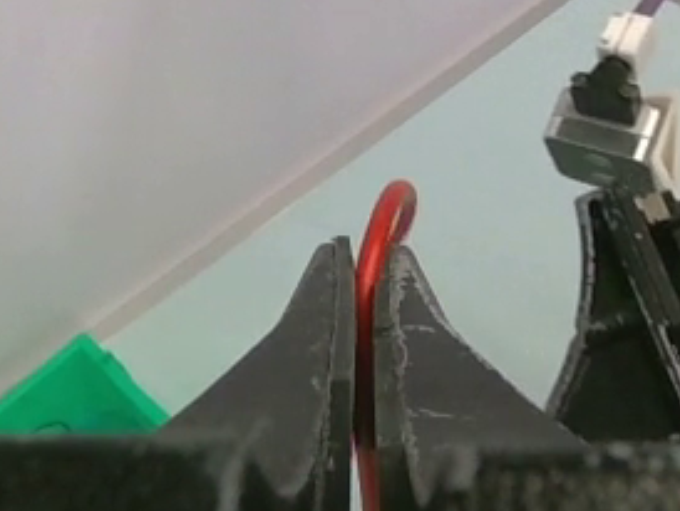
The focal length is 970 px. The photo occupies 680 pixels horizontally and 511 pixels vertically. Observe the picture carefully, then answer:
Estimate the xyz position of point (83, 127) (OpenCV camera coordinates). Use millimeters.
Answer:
(-189, -95, 717)

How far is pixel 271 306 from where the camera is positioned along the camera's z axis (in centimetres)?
81.4

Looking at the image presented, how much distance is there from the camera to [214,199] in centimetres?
85.3

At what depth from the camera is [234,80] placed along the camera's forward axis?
78.5 centimetres

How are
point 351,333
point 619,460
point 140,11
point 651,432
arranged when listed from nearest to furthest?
point 619,460 < point 351,333 < point 651,432 < point 140,11

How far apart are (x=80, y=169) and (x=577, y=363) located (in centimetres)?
52.9

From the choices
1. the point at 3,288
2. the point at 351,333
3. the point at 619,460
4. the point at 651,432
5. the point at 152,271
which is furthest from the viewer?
the point at 152,271

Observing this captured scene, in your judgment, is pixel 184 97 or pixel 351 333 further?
pixel 184 97

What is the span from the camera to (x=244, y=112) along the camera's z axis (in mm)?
813

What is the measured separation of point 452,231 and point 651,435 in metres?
0.55

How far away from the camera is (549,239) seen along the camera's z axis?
801 millimetres

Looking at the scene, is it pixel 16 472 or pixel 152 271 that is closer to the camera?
pixel 16 472

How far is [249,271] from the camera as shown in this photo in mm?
840

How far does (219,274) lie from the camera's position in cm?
84.6

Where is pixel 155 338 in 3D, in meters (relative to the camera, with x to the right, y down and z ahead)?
(-0.152, 0.066, 0.817)

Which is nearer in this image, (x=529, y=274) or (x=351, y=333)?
(x=351, y=333)

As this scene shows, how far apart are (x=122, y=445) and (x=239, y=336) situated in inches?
30.41

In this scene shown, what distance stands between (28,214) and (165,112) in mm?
128

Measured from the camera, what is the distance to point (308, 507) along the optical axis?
1.80 inches

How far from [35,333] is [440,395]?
2.526 ft

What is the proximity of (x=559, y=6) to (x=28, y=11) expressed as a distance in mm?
560

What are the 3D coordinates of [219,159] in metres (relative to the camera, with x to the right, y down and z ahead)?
(-0.102, -0.082, 0.828)

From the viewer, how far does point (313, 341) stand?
10.2 centimetres
